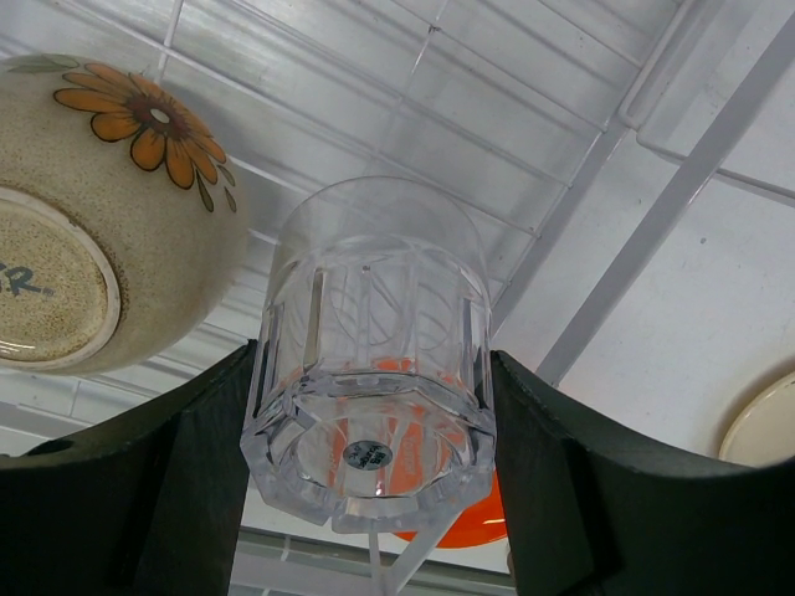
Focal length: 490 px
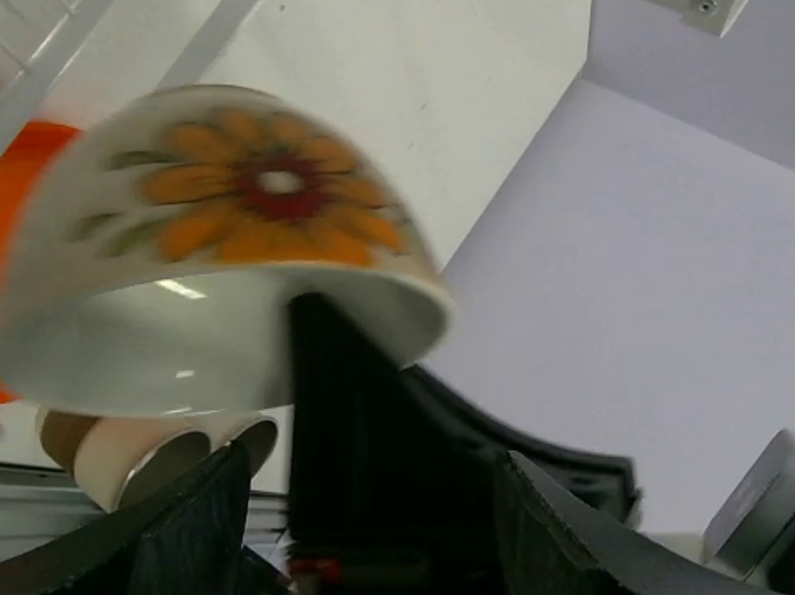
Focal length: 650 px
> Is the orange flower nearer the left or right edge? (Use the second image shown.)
left
